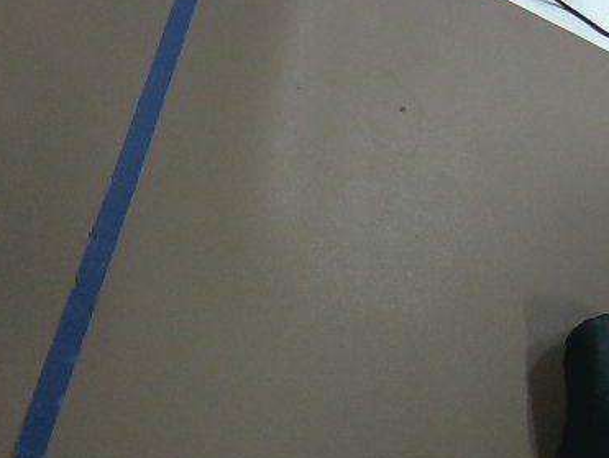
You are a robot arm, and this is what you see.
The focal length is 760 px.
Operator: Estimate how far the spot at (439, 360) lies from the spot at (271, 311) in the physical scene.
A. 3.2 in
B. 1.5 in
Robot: A
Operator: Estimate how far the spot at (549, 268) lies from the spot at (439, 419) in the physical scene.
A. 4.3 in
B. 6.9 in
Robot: A
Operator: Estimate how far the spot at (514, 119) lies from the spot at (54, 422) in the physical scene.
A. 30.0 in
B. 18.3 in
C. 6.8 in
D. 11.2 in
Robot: D
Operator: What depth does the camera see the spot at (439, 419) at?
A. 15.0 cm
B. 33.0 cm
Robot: B
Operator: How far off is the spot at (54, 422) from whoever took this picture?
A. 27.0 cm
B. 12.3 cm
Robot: A
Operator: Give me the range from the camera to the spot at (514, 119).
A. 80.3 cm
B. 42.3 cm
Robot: B
